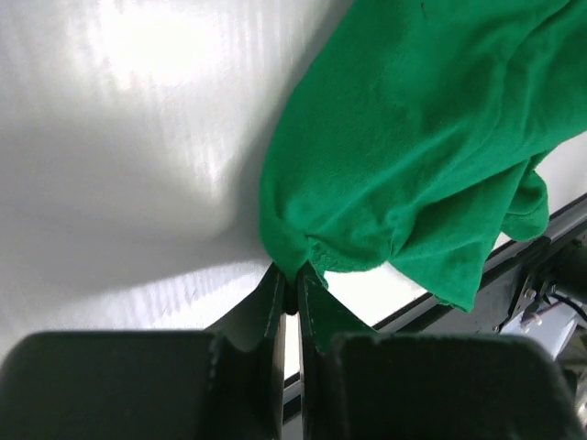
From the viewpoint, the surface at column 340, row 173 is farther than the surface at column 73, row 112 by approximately 2.9 cm.
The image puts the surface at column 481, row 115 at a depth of 12.3 cm.
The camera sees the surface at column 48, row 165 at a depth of 9.4 cm.
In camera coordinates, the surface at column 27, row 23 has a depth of 8.1 cm.
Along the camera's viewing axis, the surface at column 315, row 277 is 12.1 cm out.
